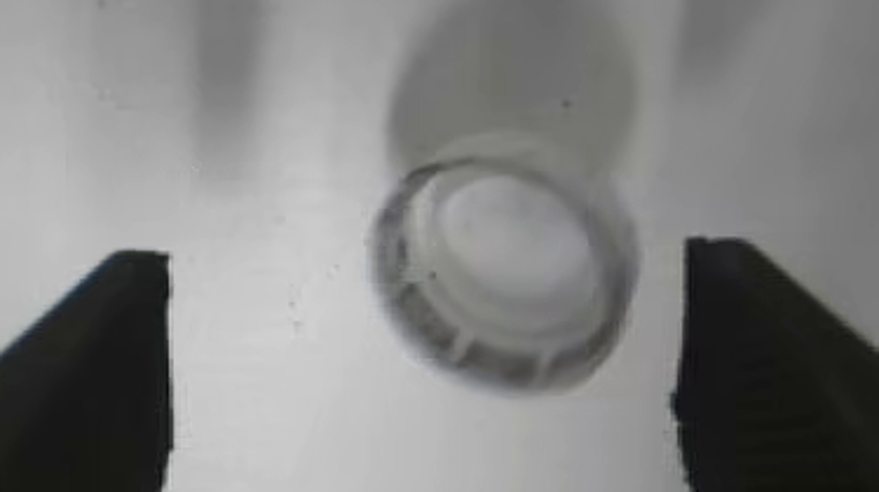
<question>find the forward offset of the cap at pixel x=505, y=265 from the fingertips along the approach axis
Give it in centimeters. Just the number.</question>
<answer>2.1</answer>
